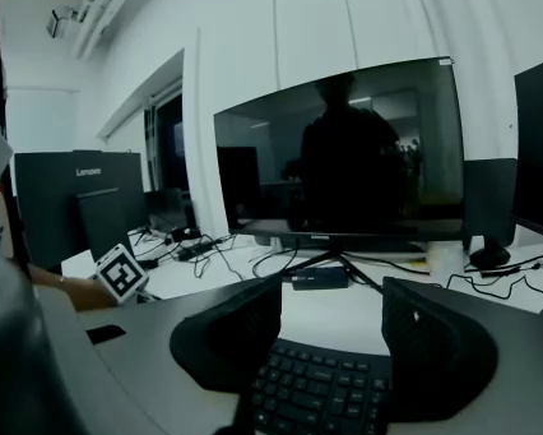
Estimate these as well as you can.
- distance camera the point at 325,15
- ~44.6 cm
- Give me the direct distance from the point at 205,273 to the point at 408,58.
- ~91.5 cm
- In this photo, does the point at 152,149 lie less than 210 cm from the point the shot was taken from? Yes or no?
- yes
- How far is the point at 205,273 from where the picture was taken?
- ~61.2 cm
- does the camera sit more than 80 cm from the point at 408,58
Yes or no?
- no
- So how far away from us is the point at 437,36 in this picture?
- ~24.3 cm
